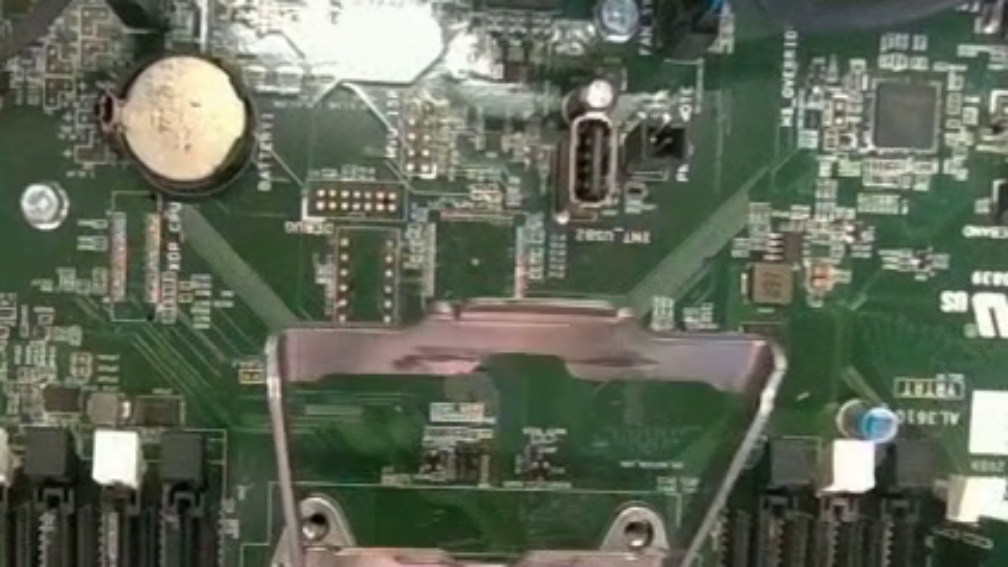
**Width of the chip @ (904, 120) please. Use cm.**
1.2 cm

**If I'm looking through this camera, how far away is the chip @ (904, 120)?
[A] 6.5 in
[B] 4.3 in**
[A] 6.5 in

